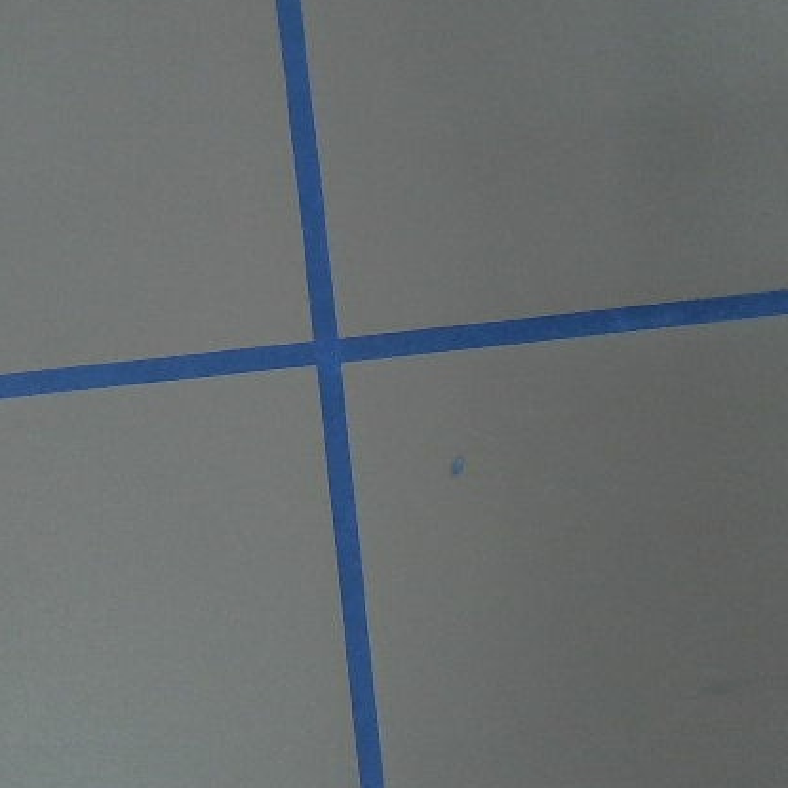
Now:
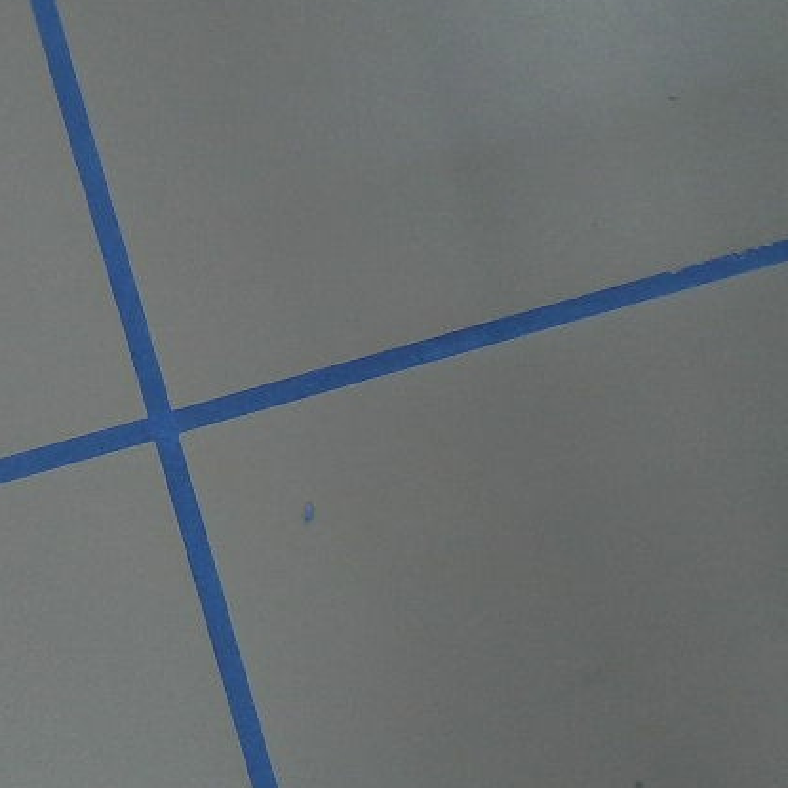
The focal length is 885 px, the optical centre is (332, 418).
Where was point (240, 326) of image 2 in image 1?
[423, 263]
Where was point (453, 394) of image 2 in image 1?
[632, 372]
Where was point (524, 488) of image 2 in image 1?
[686, 482]
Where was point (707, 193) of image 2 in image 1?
out of view
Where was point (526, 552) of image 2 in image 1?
[674, 548]
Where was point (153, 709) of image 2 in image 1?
[271, 625]
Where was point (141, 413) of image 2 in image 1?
[308, 336]
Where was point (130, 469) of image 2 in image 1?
[288, 389]
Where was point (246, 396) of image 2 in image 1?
[416, 337]
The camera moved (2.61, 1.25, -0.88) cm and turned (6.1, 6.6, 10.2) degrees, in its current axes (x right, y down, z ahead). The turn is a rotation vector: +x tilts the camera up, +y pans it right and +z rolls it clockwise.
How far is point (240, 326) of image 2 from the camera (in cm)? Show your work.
Match in image 1: (423, 263)
Lens distortion: small
With the camera's turn undone = (423, 263) rotated by (-6.1, -6.6, -10.2) degrees = (301, 354)
Disparity in x = 301 - 240 = 61 px
Pixels from centre = 301 - 332 = -31 px
Depth = (focal length * move right - pixels from centre * move ahead) / disparity = (885 * 2.61 - (-31) * (-0.88)) / 61 = (2309.85 - 27.28) / 61 = 2282.57 / 61 = 37.4 cm
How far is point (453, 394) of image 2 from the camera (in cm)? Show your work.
Match in image 1: (632, 372)
Lens distortion: small
With the camera's turn undone = (632, 372) rotated by (-6.1, -6.6, -10.2) degrees = (518, 424)
Disparity in x = 518 - 453 = 65 px
Pixels from centre = 518 - 332 = 186 px
Depth = (focal length * move right - pixels from centre * move ahead) / disparity = (885 * 2.61 - 186 * (-0.88)) / 65 = (2309.85 - (-163.68)) / 65 = 2473.53 / 65 = 38.1 cm
